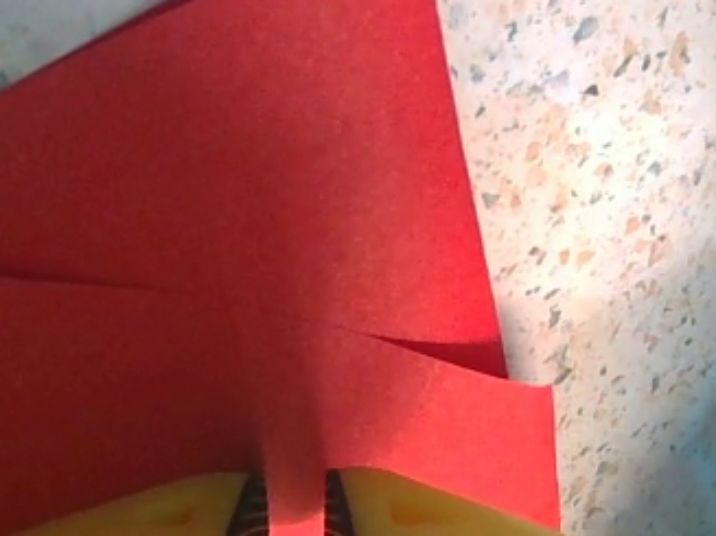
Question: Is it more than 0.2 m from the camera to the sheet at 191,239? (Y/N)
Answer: N.

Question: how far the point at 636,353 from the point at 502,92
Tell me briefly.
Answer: approx 0.059 m

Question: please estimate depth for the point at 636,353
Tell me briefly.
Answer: 0.135 m or so.

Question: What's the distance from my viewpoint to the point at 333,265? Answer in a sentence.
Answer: The camera is 0.083 m from the point at 333,265.

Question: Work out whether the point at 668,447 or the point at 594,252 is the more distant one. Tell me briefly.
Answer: Looks like the point at 668,447.

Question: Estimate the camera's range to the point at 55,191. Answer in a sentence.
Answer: I'd say 0.063 m.

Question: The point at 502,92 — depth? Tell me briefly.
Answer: Depth: 0.092 m.

